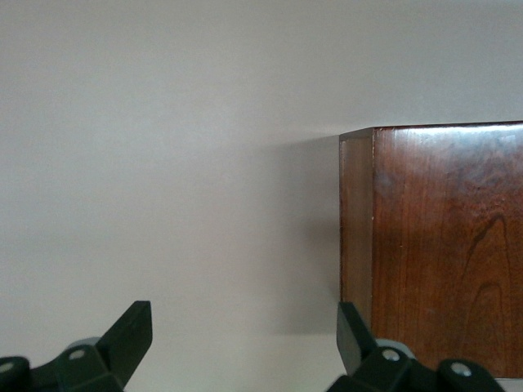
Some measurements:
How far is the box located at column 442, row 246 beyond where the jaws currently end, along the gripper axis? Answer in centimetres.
about 23.8 centimetres

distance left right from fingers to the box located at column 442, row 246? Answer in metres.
0.237 metres right

